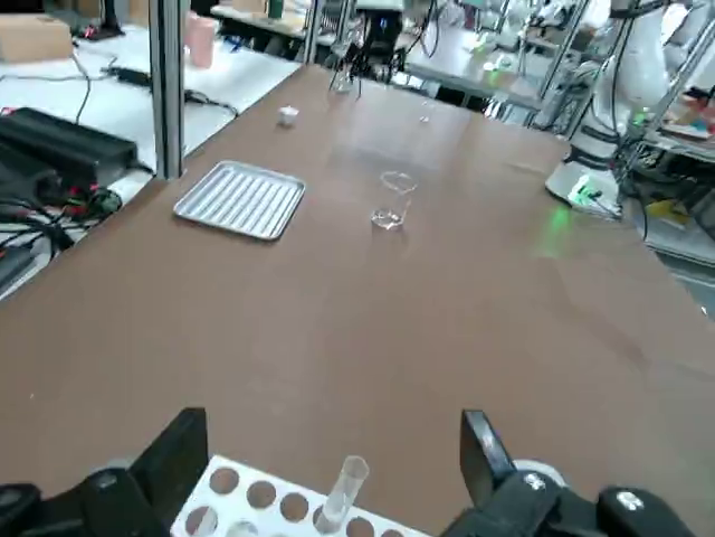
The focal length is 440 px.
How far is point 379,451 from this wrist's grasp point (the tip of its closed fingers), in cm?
39.1

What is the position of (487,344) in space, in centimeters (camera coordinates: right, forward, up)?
(20.8, 70.4, -11.3)

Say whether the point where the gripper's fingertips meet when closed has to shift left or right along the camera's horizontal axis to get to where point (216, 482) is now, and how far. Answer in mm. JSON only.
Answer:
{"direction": "left", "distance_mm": 110}

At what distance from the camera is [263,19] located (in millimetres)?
2391

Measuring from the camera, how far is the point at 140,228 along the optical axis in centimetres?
72.8

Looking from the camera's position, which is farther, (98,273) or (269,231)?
(269,231)

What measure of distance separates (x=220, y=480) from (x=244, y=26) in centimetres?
256.2

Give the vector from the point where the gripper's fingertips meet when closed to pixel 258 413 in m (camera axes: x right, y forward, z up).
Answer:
(-0.111, 0.358, -0.114)

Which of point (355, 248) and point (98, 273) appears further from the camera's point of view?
point (355, 248)

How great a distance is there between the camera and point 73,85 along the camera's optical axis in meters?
1.145

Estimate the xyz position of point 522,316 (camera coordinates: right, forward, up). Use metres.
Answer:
(0.295, 0.783, -0.075)

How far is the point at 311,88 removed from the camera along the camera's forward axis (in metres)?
1.556

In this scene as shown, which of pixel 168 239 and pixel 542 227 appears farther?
pixel 542 227

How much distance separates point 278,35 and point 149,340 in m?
2.259

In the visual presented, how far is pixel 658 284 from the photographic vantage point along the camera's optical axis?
3.283ft

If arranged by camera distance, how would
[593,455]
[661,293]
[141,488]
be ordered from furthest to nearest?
[661,293] → [593,455] → [141,488]

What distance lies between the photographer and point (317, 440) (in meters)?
0.504

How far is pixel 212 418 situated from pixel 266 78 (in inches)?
54.70

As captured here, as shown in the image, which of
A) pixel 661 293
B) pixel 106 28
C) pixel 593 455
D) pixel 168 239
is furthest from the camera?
pixel 106 28

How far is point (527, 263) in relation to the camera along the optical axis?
0.936m

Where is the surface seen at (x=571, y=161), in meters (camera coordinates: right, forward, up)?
(0.614, 1.248, 0.327)

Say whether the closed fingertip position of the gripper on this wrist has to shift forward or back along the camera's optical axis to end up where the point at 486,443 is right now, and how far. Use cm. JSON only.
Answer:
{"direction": "back", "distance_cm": 4.3}

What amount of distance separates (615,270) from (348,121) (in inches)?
34.48

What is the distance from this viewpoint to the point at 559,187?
50.36 inches

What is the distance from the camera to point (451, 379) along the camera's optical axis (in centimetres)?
62.5

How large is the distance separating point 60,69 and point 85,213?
2.530 ft

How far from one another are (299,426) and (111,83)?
1.188m
